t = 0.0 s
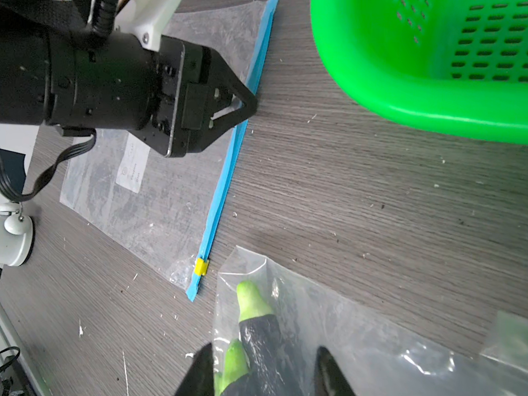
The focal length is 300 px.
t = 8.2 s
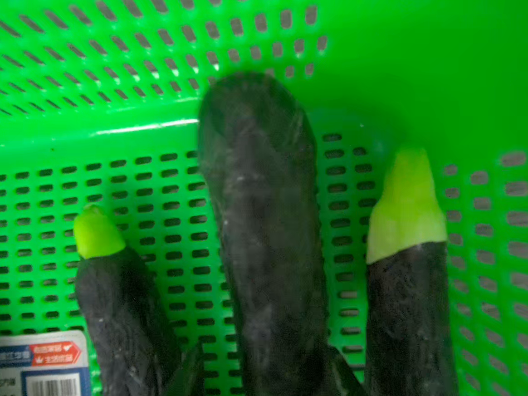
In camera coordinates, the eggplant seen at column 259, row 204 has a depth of 3 in.
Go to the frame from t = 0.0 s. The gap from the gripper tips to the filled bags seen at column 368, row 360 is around 5 in.
